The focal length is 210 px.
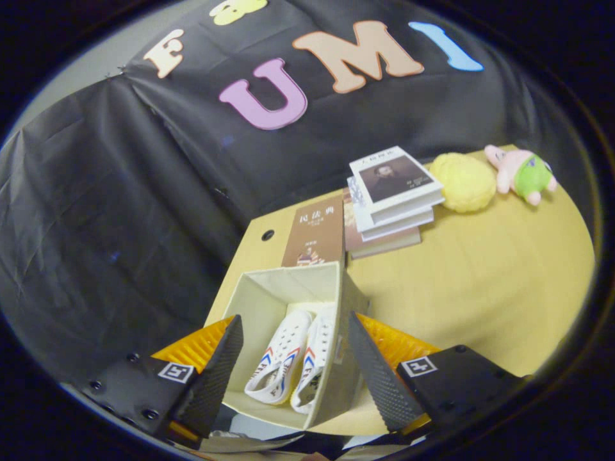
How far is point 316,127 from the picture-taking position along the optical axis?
0.711m

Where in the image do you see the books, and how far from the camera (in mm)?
(388,199), 407 mm

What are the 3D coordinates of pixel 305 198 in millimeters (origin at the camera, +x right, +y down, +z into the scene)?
(-7, -173, 969)

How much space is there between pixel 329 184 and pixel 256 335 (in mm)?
742

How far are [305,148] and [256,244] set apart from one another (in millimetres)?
477

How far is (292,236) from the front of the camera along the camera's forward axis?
611 millimetres

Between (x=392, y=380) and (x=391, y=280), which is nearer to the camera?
(x=392, y=380)

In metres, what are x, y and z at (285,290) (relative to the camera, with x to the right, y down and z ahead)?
(-0.041, 0.131, 0.384)

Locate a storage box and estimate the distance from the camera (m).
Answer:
[266,291], 0.393 m

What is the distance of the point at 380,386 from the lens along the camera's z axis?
0.068 m

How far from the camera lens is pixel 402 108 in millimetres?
560

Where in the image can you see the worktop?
[477, 282]

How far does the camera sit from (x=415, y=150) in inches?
26.54

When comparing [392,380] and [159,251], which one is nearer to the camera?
[392,380]

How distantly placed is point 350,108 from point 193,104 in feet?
2.230

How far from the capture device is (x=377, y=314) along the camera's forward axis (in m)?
0.359

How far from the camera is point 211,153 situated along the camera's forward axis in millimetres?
862

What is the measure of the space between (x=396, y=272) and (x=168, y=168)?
1.003 m

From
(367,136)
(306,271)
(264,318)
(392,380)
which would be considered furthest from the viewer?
(367,136)

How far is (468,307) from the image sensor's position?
269 mm
